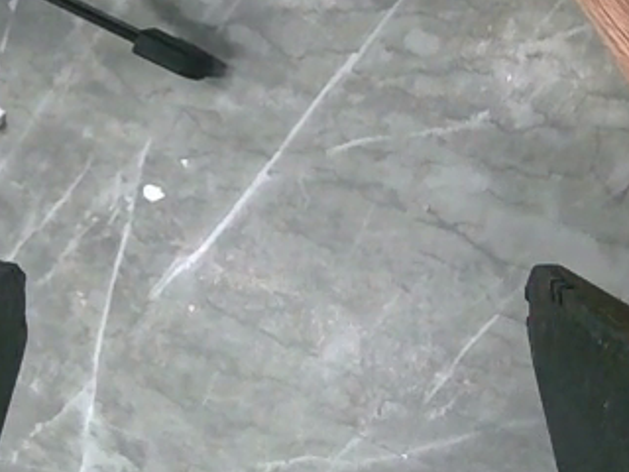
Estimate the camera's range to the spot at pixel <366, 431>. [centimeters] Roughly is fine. 23 cm
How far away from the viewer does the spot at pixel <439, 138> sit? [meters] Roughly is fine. 0.22 m
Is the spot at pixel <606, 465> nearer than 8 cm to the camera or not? nope
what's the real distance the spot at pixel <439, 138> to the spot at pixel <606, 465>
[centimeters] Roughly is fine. 12 cm
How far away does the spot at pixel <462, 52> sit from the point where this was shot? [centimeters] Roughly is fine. 22 cm
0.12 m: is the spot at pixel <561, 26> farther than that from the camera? yep
